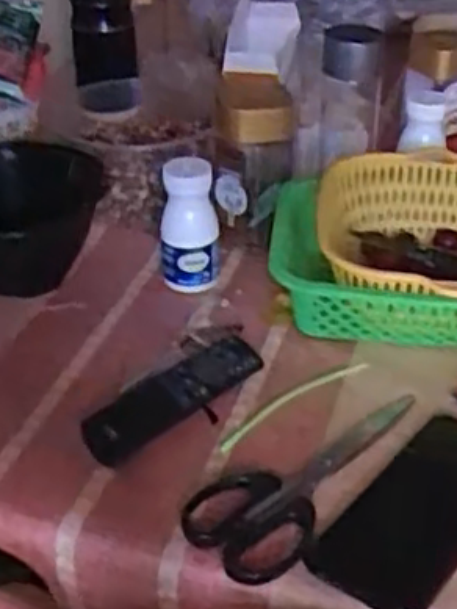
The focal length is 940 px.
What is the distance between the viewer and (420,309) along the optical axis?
0.694 meters

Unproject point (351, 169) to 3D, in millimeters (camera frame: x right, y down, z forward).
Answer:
(110, -120, 832)

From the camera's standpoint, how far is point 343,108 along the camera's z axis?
3.237ft

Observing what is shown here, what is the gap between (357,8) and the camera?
1146 mm

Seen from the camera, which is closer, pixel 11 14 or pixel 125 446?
pixel 125 446

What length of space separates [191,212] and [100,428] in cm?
20.6

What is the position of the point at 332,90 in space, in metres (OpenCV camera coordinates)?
(0.107, -0.220, 0.947)

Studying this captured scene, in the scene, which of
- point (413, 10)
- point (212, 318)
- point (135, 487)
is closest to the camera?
point (135, 487)

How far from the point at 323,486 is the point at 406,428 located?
0.298ft

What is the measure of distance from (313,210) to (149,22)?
435 mm

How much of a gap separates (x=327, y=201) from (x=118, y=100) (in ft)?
1.070

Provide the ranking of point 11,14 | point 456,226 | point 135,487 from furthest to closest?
1. point 11,14
2. point 456,226
3. point 135,487

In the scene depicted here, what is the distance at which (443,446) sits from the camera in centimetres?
74.2

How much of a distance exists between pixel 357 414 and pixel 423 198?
244 millimetres

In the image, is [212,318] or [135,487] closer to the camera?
[135,487]

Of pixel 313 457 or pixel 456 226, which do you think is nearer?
pixel 313 457

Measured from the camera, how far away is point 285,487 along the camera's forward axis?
609 mm

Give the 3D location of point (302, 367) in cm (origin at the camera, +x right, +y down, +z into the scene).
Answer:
(5.6, 4.6, 71.7)

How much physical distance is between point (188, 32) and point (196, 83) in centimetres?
20.0

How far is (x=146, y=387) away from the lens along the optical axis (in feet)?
2.230

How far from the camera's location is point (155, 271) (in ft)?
2.723

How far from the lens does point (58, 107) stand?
1.085 meters

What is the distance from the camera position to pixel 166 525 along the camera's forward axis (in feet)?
1.949
